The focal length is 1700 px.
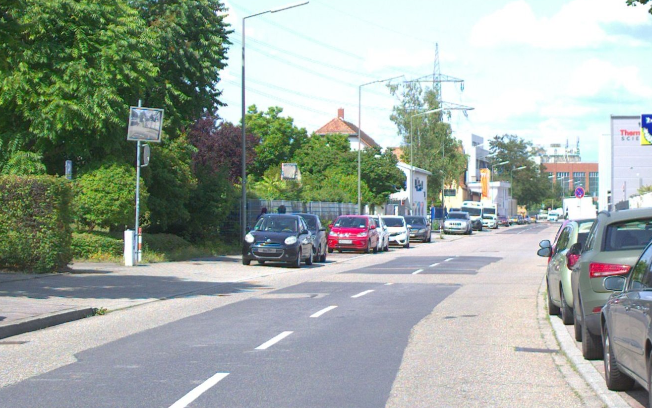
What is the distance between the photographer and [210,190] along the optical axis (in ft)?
189

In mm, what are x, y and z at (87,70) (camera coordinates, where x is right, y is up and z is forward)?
(-6676, 3718, 47641)

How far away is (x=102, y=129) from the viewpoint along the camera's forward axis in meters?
47.6

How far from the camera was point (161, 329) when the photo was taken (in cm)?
2283

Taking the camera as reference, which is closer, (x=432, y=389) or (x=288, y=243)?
(x=432, y=389)

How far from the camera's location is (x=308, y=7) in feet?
198

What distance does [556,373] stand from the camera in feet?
56.9

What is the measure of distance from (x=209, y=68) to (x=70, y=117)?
29.1 feet

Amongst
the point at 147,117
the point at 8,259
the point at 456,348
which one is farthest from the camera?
the point at 147,117

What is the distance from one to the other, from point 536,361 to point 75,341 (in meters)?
5.85

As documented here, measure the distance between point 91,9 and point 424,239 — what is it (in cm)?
3398

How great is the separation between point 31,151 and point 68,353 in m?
29.8

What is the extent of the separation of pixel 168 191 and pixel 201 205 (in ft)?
5.26

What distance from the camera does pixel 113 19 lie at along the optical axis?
48.5 m

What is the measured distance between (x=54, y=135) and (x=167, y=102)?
8.26m

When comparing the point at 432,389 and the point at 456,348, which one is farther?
the point at 456,348

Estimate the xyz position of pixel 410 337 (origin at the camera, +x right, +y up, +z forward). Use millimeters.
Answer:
(1043, -1639, 20989)

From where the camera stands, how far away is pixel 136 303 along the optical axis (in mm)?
29712

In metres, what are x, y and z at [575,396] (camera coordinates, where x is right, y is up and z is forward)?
(2.20, -1.69, 14.98)

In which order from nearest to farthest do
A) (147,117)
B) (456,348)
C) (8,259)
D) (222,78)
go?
(456,348)
(8,259)
(147,117)
(222,78)

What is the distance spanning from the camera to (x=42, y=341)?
21.1 meters

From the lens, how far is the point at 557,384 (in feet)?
52.6

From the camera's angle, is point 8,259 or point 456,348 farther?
point 8,259
